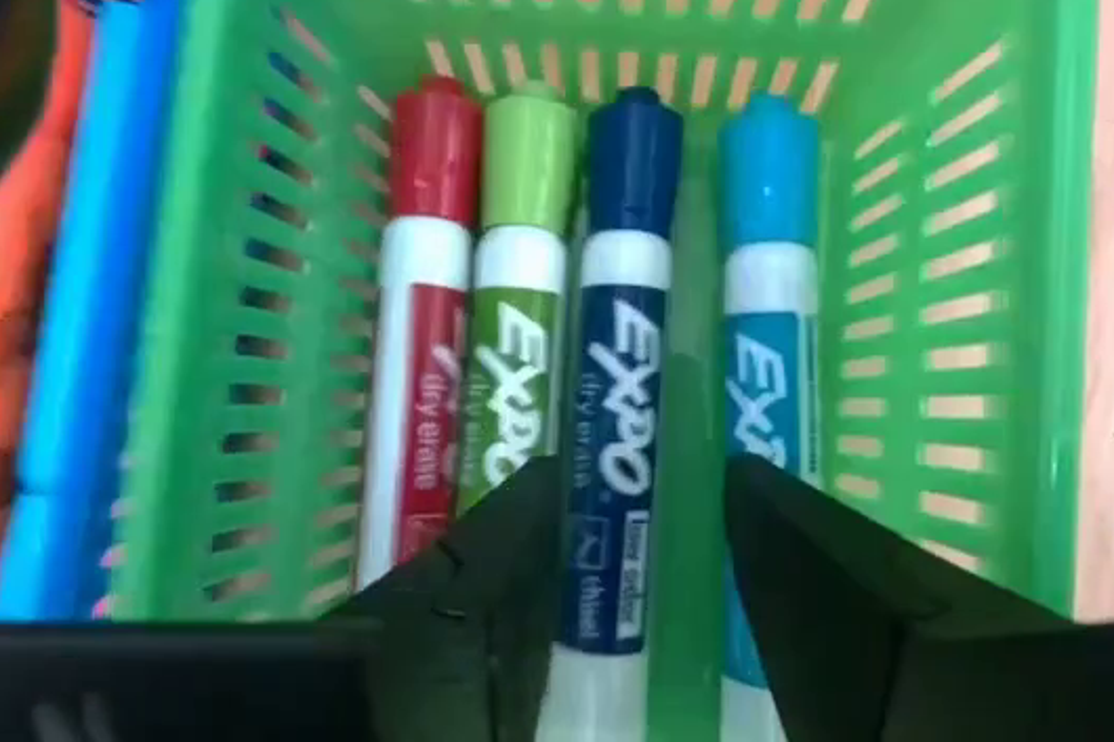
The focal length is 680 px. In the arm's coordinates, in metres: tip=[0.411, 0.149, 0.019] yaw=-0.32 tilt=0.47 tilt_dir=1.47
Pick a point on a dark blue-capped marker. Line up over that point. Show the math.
Dark blue-capped marker: at (621, 345)
Spot straight below the gripper: (650, 487)
Gap right in the image ≈ -0.005 m
Gap up in the image ≈ 0.024 m
Image right, in the arm's axes = (cos(yaw), sin(yaw)) = (cos(-0.32), sin(-0.32)) = (0.949, -0.315)
Image up, in the arm's axes = (-sin(yaw), cos(yaw)) = (0.315, 0.949)
Move = gap right × image right + gap up × image up = -0.005 × (0.949, -0.315) + 0.024 × (0.315, 0.949) = (0.003, 0.024) m
Target = tip + move = (0.411, 0.149) + (0.003, 0.024) = (0.414, 0.173) m
Distance to move = √(0.003² + 0.024²) = 0.024 m
Lined up to begin with (within 0.02 m)? 0.024 ≥ 0.02, so no
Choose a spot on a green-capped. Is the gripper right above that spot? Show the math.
Green-capped: at (522, 280)
Spot straight below the gripper: (650, 487)
Gap right in the image ≈ -0.022 m
Gap up in the image ≈ 0.036 m
Image right, in the arm's axes = (cos(yaw), sin(yaw)) = (cos(-0.32), sin(-0.32)) = (0.949, -0.315)
Image up, in the arm's axes = (-sin(yaw), cos(yaw)) = (0.315, 0.949)
Move = gap right × image right + gap up × image up = -0.022 × (0.949, -0.315) + 0.036 × (0.315, 0.949) = (-0.010, 0.041) m
Target = tip + move = (0.411, 0.149) + (-0.010, 0.041) = (0.401, 0.190) m
Distance to move = √((-0.010)² + 0.041²) = 0.042 m
Lined up (within 0.02 m)? 0.042 ≥ 0.02, so no
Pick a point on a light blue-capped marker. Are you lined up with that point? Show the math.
Light blue-capped marker: at (766, 280)
Spot straight below the gripper: (650, 487)
Gap right in the image ≈ 0.021 m
Gap up in the image ≈ 0.035 m
Image right, in the arm's axes = (cos(yaw), sin(yaw)) = (cos(-0.32), sin(-0.32)) = (0.949, -0.315)
Image up, in the arm's axes = (-sin(yaw), cos(yaw)) = (0.315, 0.949)
Move = gap right × image right + gap up × image up = 0.021 × (0.949, -0.315) + 0.035 × (0.315, 0.949) = (0.031, 0.027) m
Target = tip + move = (0.411, 0.149) + (0.031, 0.027) = (0.442, 0.176) m
Distance to move = √(0.031² + 0.027²) = 0.041 m
Lined up (within 0.02 m)? 0.041 ≥ 0.02, so no
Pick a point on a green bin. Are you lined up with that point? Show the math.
Green bin: at (963, 301)
Spot straight below the gripper: (650, 487)
Gap right in the image ≈ 0.044 m
Gap up in the image ≈ 0.026 m
Image right, in the arm's axes = (cos(yaw), sin(yaw)) = (cos(-0.32), sin(-0.32)) = (0.949, -0.315)
Image up, in the arm's axes = (-sin(yaw), cos(yaw)) = (0.315, 0.949)
Move = gap right × image right + gap up × image up = 0.044 × (0.949, -0.315) + 0.026 × (0.315, 0.949) = (0.050, 0.011) m
Target = tip + move = (0.411, 0.149) + (0.050, 0.011) = (0.461, 0.160) m
Distance to move = √(0.050² + 0.011²) = 0.051 m
Lined up (within 0.02 m)? 0.051 ≥ 0.02, so no
